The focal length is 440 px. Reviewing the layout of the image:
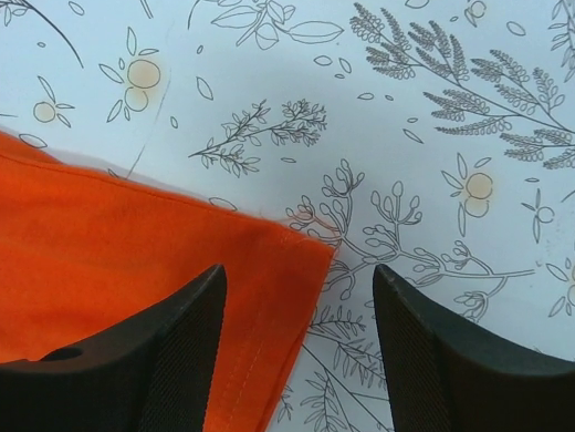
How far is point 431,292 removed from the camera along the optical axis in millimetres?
174

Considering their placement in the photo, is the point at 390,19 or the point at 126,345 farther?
the point at 390,19

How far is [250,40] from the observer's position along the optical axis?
168mm

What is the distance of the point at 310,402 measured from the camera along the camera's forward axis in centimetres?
18.0

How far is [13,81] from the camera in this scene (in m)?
0.173

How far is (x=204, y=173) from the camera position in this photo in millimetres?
173

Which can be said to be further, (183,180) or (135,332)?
(183,180)

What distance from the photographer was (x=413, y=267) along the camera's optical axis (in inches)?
6.83

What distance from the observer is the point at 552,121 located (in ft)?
0.544

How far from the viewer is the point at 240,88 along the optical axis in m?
0.170

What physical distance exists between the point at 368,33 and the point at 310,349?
0.127 meters

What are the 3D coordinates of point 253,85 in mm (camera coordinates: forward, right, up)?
(169, -13, 50)

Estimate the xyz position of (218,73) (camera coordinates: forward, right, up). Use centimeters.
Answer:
(16.9, -2.7, 5.5)

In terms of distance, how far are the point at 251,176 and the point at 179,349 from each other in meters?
0.090

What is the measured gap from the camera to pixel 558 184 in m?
0.168

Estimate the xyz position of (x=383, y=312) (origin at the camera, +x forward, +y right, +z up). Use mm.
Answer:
(130, 29, -29)

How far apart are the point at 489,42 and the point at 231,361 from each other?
163mm

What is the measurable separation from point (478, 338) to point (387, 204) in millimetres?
92

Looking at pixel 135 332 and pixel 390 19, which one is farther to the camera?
pixel 390 19

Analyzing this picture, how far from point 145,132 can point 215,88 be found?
33 mm

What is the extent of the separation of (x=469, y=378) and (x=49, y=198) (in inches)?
6.61
